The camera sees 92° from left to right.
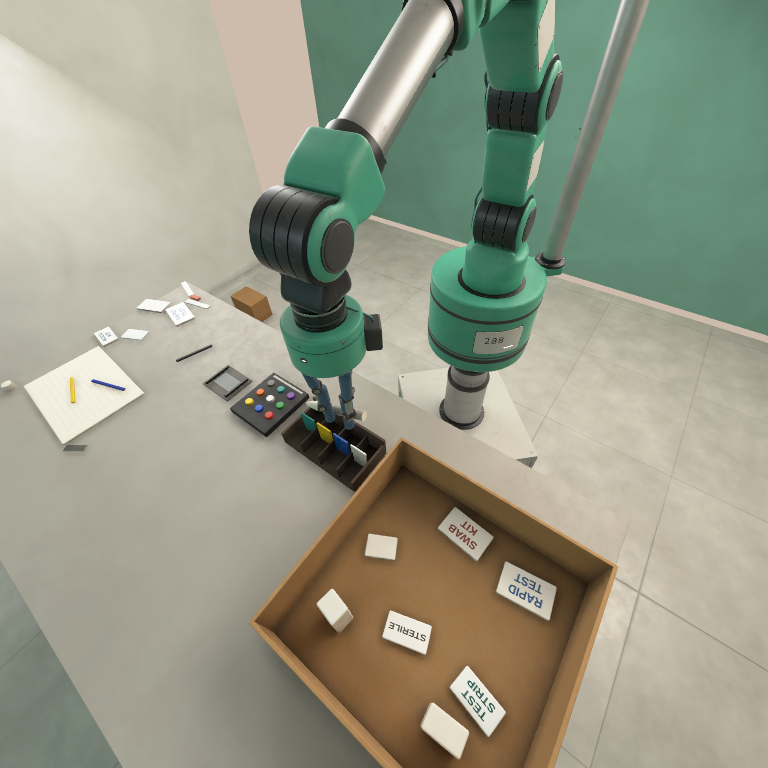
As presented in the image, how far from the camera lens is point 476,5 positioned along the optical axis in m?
0.405

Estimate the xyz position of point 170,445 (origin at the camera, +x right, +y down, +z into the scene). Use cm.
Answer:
(-61.8, 17.8, 107.5)

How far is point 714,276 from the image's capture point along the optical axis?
229.2 centimetres

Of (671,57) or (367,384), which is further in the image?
(671,57)

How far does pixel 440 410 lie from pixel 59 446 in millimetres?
1329

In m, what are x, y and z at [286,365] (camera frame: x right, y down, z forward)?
(-0.333, -0.063, 1.266)

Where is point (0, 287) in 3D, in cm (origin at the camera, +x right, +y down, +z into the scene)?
(-196.9, -49.5, 190.6)

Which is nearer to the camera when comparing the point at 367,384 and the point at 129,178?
the point at 367,384

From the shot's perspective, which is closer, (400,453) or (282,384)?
(400,453)

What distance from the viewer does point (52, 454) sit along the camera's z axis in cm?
107.2

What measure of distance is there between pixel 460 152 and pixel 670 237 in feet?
4.980

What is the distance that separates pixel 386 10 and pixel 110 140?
1939mm

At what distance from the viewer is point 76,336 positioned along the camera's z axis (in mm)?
2277

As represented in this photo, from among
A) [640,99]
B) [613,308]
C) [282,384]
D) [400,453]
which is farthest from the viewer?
[613,308]

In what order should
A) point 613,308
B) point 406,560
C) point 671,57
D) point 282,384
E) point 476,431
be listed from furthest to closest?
point 613,308
point 671,57
point 476,431
point 282,384
point 406,560

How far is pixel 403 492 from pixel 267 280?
2.501 m

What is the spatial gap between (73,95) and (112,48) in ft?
1.030

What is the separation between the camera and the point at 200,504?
95.3 centimetres

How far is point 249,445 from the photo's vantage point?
1.063m

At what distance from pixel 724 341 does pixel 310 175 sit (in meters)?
2.931

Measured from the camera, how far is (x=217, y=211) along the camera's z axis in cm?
264.9

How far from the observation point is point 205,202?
2.554m

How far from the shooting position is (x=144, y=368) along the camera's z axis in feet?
4.221
